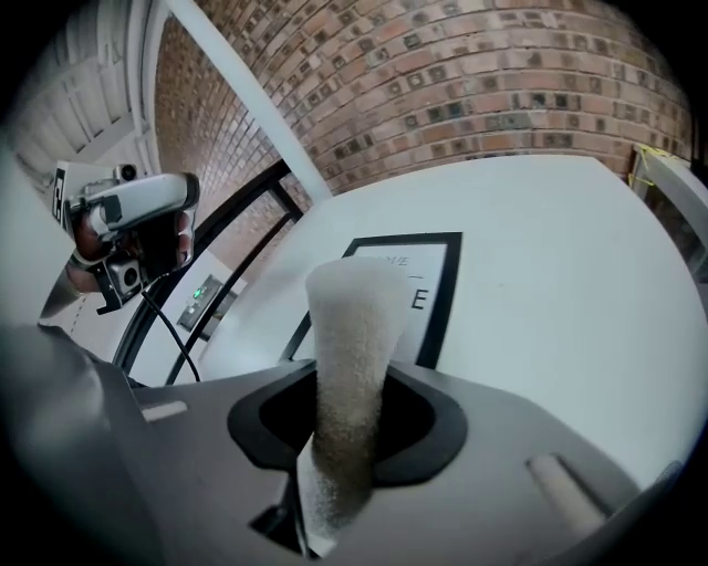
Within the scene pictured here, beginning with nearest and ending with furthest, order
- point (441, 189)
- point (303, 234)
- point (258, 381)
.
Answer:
point (258, 381) → point (441, 189) → point (303, 234)

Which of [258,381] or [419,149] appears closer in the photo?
[258,381]

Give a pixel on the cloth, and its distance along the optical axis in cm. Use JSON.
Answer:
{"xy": [350, 343], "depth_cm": 8.1}

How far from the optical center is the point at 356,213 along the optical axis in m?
0.337

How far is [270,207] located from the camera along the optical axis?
1141 mm

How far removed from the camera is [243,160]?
2.735 ft

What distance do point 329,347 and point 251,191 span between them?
78.2cm

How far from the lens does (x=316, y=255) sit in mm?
301

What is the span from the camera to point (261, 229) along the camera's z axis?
4.884 feet

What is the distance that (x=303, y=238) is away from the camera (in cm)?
39.9

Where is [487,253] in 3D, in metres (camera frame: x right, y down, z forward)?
(0.136, -0.025, 0.143)

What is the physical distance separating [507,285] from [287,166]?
36.42 inches

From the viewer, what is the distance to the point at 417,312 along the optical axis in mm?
136

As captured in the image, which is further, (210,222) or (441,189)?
(210,222)

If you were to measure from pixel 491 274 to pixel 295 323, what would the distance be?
0.748 feet

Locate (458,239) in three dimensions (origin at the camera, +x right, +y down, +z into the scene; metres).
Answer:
(0.113, -0.042, 0.160)

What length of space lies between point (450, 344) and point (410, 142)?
65.7 cm

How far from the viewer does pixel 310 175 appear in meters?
0.604
